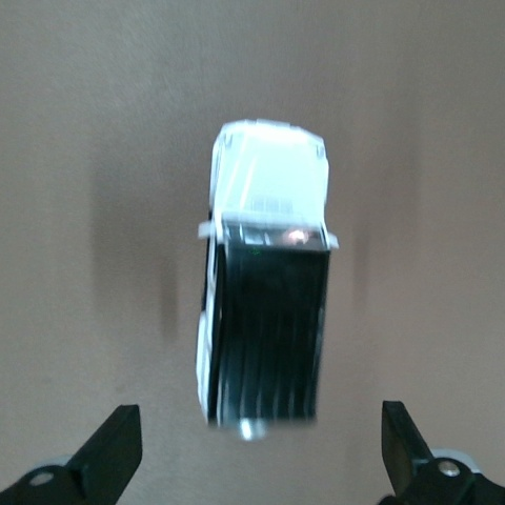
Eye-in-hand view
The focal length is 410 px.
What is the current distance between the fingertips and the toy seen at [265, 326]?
48 mm
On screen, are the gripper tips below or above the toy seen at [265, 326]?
below
